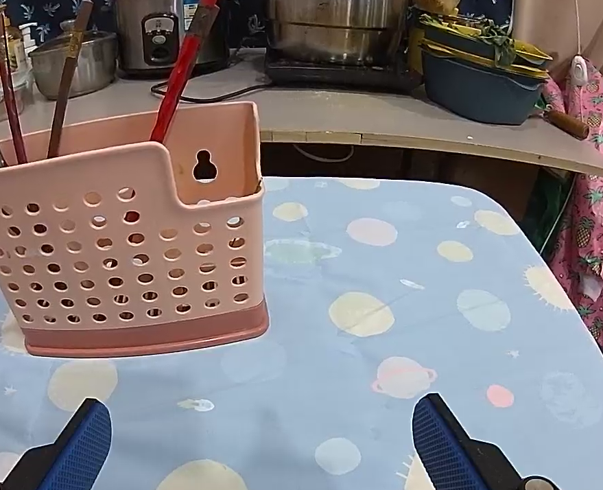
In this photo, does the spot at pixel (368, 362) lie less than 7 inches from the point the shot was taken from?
nope
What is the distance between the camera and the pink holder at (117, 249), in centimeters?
22.7 centimeters
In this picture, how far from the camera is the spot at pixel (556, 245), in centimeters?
76.1 centimeters
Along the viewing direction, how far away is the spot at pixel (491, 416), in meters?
0.236 meters
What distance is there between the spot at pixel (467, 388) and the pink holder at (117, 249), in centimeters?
23.5 centimeters
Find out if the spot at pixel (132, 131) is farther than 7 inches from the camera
yep
